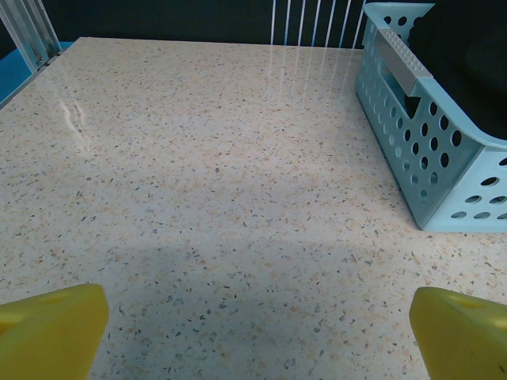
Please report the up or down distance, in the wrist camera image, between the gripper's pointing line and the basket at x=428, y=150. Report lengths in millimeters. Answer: Up: 8 mm
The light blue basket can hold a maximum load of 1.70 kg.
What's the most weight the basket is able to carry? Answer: The basket can carry up to 1.70 kg.
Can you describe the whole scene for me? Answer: A pale, speckled surface fills most of the view, with a light blue perforated plastic basket holding something black at the upper right. Two yellow gripper fingers poke in from the lower left and lower right corners. The background along the top is dark, with some thin light-coloured vertical bars.
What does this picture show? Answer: It shows a speckled, pale tabletop with a light blue plastic basket containing something black on the right, seen between two yellow gripper fingers.
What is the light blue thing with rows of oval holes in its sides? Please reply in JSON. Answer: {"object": "plastic basket"}
